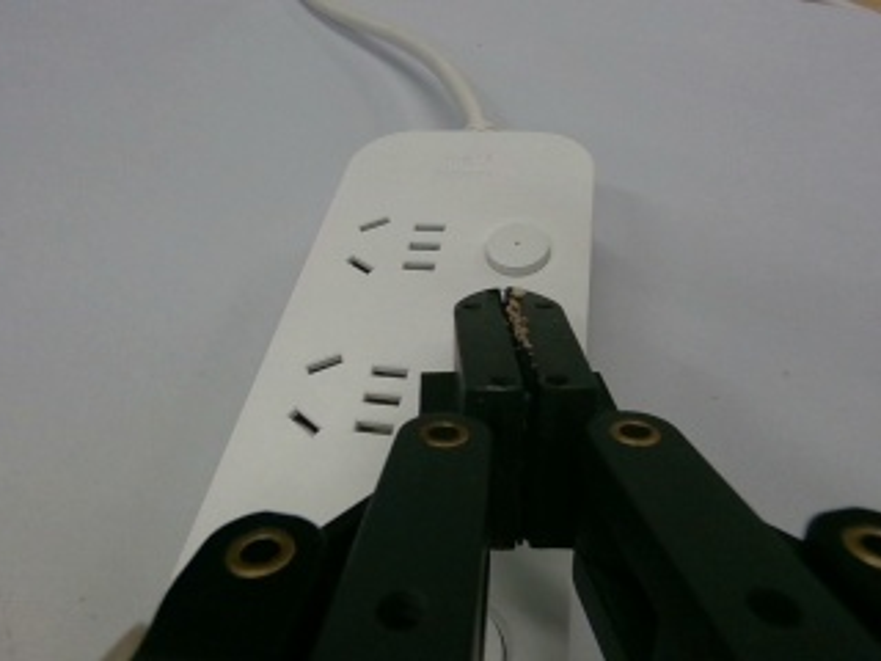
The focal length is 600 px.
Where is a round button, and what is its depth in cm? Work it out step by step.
Position in the image: (518, 249)
Endpoints: (485, 250), (549, 250)
Span in the image = 549 - 485 = 64 px
Actual span ≈ 1.4 cm
Depth = focal length * actual span / span in the image = 600 * 1.4 / 64 = 13.1 cm
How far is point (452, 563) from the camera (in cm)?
5.4
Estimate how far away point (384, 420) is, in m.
0.114
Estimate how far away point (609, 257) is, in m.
0.180
